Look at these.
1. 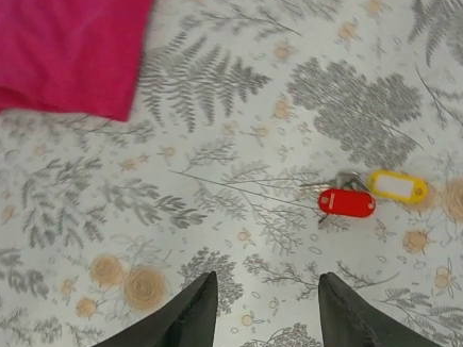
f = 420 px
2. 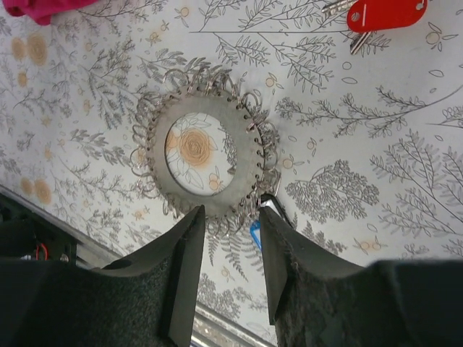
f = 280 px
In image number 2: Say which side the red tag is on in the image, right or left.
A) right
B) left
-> A)
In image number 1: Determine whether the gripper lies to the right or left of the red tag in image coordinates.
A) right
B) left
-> B)
